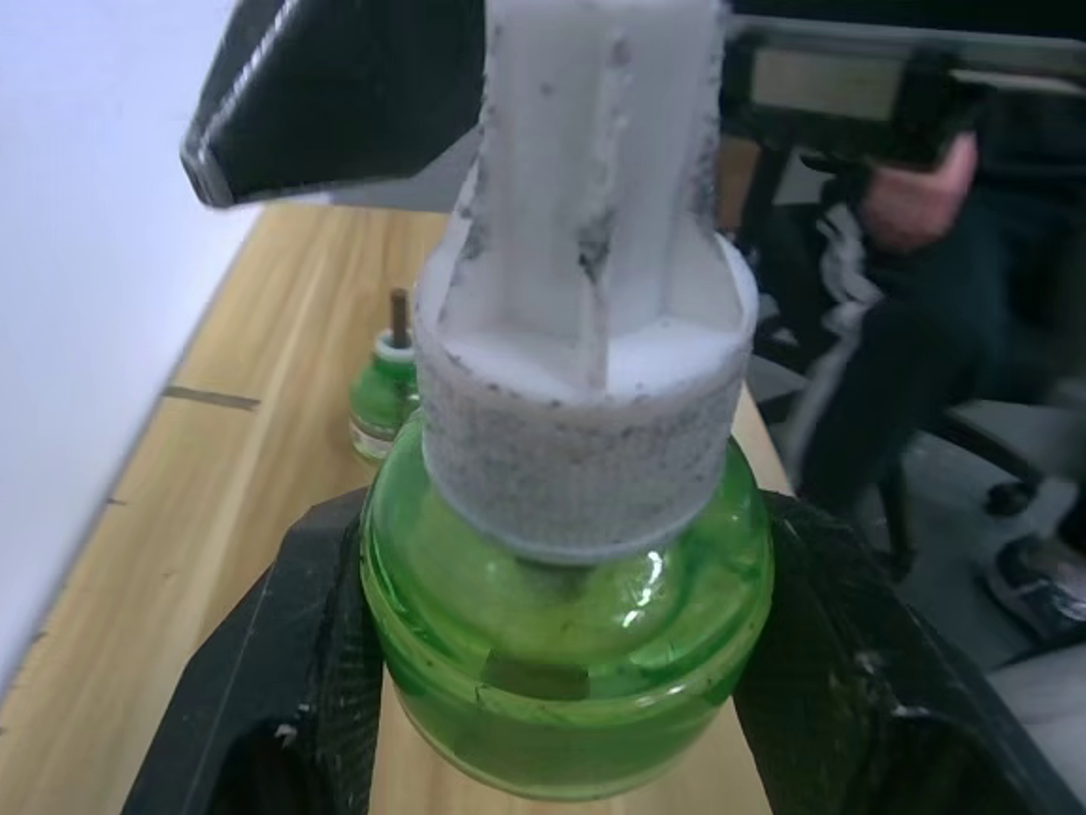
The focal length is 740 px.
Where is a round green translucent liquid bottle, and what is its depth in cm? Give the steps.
Position in the image: (562, 683)
Edges: (367, 595), (759, 633)
Span in the image = sqrt((759 - 367)**2 + (633 - 595)**2) = 394 px
Real span ~ 3.6 cm
Distance from the camera = focal length * real span / span in the image = 740 * 3.6 / 394 = 6.8 cm
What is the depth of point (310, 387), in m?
0.362
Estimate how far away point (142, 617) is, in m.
0.259
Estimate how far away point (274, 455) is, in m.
0.325
